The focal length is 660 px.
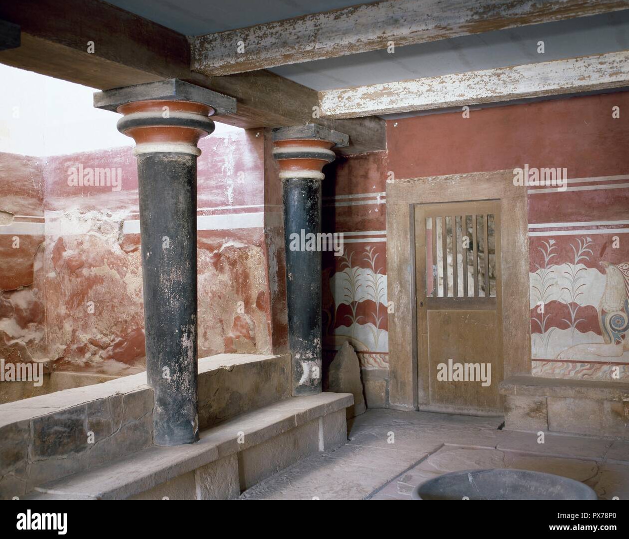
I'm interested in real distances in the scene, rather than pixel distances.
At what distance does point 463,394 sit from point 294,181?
2.55 m

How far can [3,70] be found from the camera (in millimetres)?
6355

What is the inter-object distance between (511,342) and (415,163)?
74.4 inches

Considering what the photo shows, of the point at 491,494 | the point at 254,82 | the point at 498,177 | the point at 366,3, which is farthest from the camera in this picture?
the point at 498,177

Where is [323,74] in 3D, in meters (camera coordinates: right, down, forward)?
(0.07, -1.45, 4.88)

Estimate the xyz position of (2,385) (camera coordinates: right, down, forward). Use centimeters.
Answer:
(-292, 108, 615)

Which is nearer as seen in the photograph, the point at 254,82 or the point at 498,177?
the point at 254,82

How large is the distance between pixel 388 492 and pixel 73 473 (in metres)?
1.88

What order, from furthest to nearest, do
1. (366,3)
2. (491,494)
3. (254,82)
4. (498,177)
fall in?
(498,177)
(254,82)
(366,3)
(491,494)

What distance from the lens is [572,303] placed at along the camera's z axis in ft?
18.2

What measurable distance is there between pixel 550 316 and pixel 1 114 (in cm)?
531

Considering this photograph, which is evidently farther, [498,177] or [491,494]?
[498,177]

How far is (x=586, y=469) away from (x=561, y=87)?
2673mm

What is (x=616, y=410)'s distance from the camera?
5.16 m

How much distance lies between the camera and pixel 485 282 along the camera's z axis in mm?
6082

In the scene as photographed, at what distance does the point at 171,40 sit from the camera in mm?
3906

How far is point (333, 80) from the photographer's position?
16.6 feet

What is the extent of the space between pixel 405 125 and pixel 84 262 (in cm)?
338

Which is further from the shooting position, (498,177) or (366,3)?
(498,177)

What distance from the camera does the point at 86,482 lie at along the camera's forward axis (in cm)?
331

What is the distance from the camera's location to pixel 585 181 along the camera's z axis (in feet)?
18.1

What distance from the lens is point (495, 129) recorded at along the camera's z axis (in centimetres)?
589

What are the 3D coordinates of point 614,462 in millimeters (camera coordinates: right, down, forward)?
(2101, 1350, 4595)
